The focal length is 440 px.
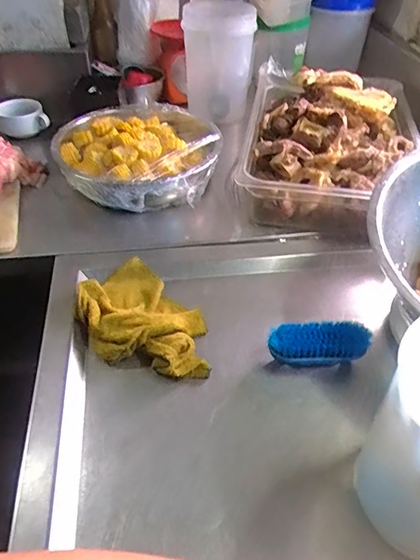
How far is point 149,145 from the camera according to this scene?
2.728ft

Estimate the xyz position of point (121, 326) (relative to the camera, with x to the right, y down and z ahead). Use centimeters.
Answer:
(-11.8, 6.2, 58.8)

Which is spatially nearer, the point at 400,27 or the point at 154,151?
the point at 154,151

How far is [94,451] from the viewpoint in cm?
49.4

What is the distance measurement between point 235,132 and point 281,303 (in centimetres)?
61.7

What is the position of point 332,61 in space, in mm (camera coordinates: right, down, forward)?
(351, -625, 1259)

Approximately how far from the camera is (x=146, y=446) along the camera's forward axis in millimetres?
506

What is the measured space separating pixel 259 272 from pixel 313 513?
37.4 centimetres

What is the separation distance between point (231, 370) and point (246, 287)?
0.554 feet

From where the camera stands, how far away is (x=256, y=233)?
0.796 metres

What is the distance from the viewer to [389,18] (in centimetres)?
117.4

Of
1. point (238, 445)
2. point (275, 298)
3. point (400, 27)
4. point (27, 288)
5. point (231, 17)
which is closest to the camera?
point (238, 445)

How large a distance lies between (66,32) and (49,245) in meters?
0.706

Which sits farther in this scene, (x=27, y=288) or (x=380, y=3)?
(x=380, y=3)

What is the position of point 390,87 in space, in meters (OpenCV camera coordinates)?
(0.418, -0.444, 1.019)

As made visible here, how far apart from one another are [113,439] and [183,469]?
8.9 centimetres

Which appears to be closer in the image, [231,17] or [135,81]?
[231,17]

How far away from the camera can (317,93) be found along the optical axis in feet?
3.054

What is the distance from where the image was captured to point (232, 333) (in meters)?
0.640

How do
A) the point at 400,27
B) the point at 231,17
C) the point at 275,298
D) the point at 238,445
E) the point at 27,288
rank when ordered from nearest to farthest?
1. the point at 238,445
2. the point at 275,298
3. the point at 27,288
4. the point at 231,17
5. the point at 400,27

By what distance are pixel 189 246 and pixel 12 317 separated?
1.346ft

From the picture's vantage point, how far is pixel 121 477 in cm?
47.8

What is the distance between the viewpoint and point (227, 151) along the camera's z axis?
1081 millimetres
